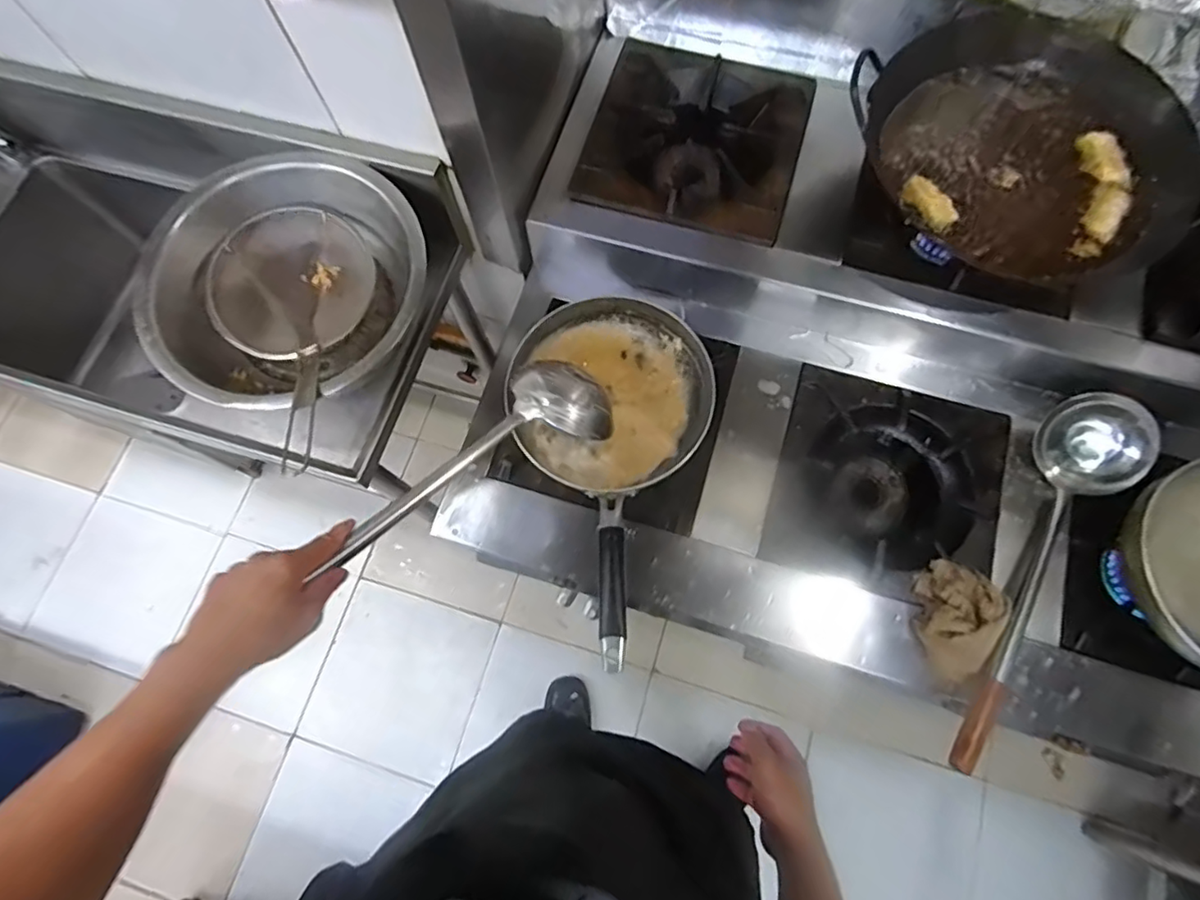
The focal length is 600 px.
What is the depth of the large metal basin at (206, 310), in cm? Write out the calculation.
Opposite edges: (135, 280), (425, 280)
Real size ≈ 38.2 cm
Size in the image = 425 − 135 = 290 px
Depth = focal length × real size ÷ size in the image = 600 × 38.2 ÷ 290 = 79.0 cm
